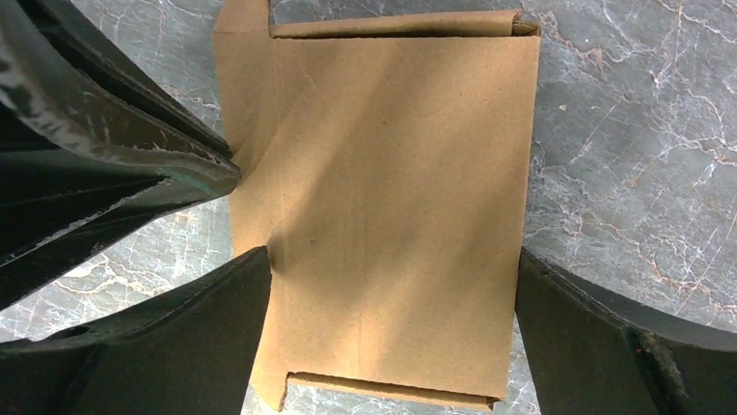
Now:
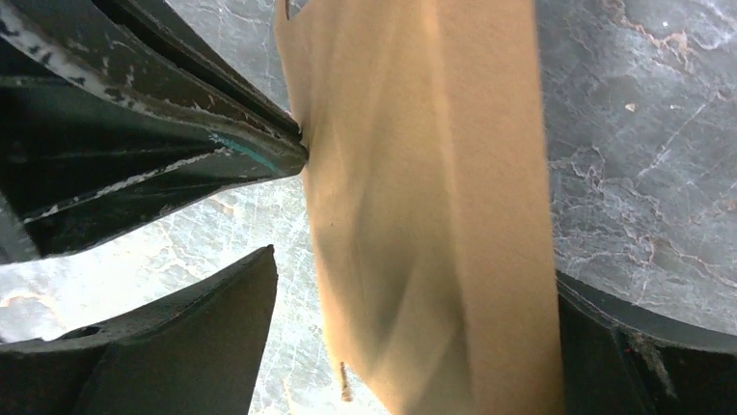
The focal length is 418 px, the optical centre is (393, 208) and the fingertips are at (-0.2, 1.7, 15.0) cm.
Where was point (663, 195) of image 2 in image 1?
[587, 178]
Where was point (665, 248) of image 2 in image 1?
[589, 220]
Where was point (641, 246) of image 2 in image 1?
[573, 220]
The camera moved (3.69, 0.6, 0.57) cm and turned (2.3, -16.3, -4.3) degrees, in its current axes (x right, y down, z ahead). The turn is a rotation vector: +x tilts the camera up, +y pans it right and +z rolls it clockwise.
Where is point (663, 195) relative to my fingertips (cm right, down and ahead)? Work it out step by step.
In image 1: (587, 178)
Lens distortion: small
Corrected for the turn = (587, 178) rotated by (-2.3, 16.3, 4.3) degrees = (760, 213)
Parallax in x = 760 − 663 = 97 px
Pixels from centre = 760 − 393 = 367 px
Depth = (focal length × move right − pixels from centre × move ahead) ÷ parallax = (418 × 3.69 − 367 × 0.57) ÷ 97 = (1542.42 − 209.19) ÷ 97 = 1333.23 ÷ 97 = 13.7 cm
Right of the camera = (x − centre x) × depth ÷ focal length = (663 − 393) × 13.7 ÷ 418 = 8.8 cm
Down from the camera = (y − centre y) × depth ÷ focal length = (195 − 208) × 13.7 ÷ 418 = -0.4 cm
From the fingertips = (right, down, depth) − fingertips = (8.8, -0.4, 13.7) − (-0.2, 1.7, 15.0) = (9.0, -2.1, -1.3) cm
Would the fingertips close on that exact spot? no
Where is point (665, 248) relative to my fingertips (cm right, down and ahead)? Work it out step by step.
In image 1: (589, 220)
Lens distortion: small
Corrected for the turn = (589, 220) rotated by (-2.3, 16.3, 4.3) degrees = (760, 264)
Parallax in x = 760 − 665 = 95 px
Pixels from centre = 760 − 393 = 367 px
Depth = (focal length × move right − pixels from centre × move ahead) ÷ parallax = (418 × 3.69 − 367 × 0.57) ÷ 95 = (1542.42 − 209.19) ÷ 95 = 1333.23 ÷ 95 = 14.0 cm
Right of the camera = (x − centre x) × depth ÷ focal length = (665 − 393) × 14.0 ÷ 418 = 9.1 cm
Down from the camera = (y − centre y) × depth ÷ focal length = (248 − 208) × 14.0 ÷ 418 = 1.3 cm
From the fingertips = (right, down, depth) − fingertips = (9.1, 1.3, 14.0) − (-0.2, 1.7, 15.0) = (9.3, -0.4, -1.0) cm
Would the fingertips close on that exact spot? no
